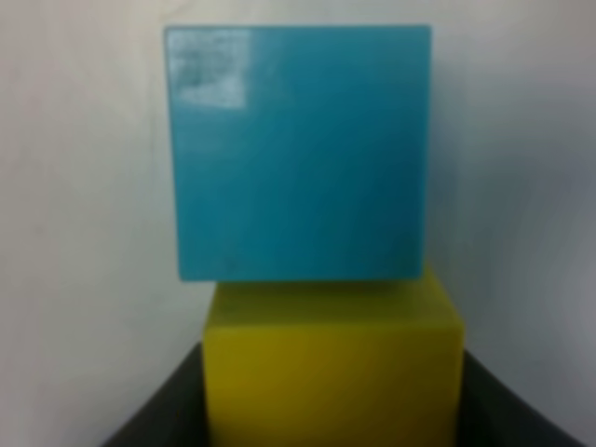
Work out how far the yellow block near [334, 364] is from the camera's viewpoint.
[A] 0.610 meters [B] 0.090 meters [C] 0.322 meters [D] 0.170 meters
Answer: B
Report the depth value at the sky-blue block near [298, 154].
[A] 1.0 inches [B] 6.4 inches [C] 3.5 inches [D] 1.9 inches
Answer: C
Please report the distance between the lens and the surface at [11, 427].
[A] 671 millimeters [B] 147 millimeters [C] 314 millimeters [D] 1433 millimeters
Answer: B
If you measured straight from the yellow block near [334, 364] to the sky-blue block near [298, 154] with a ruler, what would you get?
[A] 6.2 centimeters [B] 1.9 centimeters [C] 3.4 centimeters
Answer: C
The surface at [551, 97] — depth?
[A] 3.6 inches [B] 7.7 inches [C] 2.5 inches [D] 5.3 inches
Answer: D
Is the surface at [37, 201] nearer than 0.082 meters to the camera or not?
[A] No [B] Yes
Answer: A
